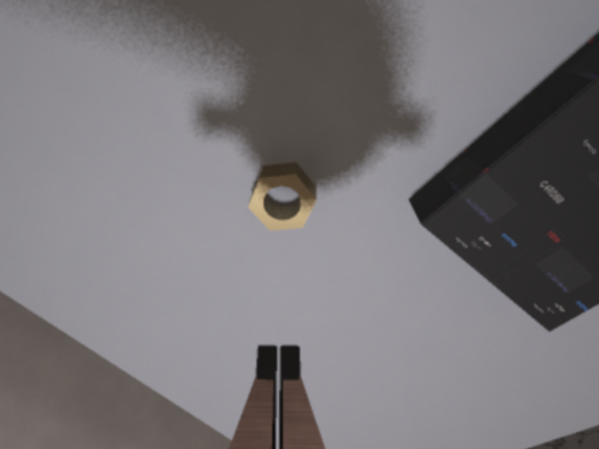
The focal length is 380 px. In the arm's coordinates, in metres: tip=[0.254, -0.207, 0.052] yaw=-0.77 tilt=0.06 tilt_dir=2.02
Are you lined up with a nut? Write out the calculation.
Nut: pixel (278, 211)
Spot straight below the gripper: (292, 188)
Offset right in the picture ≈ -0.009 m
Offset up in the picture ≈ -0.013 m
Picture right, in the arm's axes = (cos(yaw), sin(yaw)) = (cos(-0.77), sin(-0.77)) = (0.718, -0.696)
Picture up, in the arm's axes = (-sin(yaw), cos(yaw)) = (0.696, 0.718)
Move = offset right × picture right + offset up × picture up = -0.009 × (0.718, -0.696) + (-0.013) × (0.696, 0.718) = (-0.016, -0.003) m
New position = tip + move = (0.254, -0.207) + (-0.016, -0.003) = (0.238, -0.210) m
Distance to move = √((-0.016)² + (-0.003)²) = 0.016 m
Lined up (within 0.02 m)? 0.016 < 0.02, so yes
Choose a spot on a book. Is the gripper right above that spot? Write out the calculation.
Book: pixel (589, 155)
Spot straight below the gripper: (292, 188)
Offset right in the picture ≈ 0.158 m
Offset up in the picture ≈ 0.041 m
Picture right, in the arm's axes = (cos(yaw), sin(yaw)) = (cos(-0.77), sin(-0.77)) = (0.718, -0.696)
Picture up, in the arm's axes = (-sin(yaw), cos(yaw)) = (0.696, 0.718)
Move = offset right × picture right + offset up × picture up = 0.158 × (0.718, -0.696) + 0.041 × (0.696, 0.718) = (0.142, -0.081) m
New position = tip + move = (0.254, -0.207) + (0.142, -0.081) = (0.396, -0.288) m
Distance to move = √(0.142² + (-0.081)²) = 0.163 m
Lined up (within 0.02 m)? 0.163 ≥ 0.02, so no
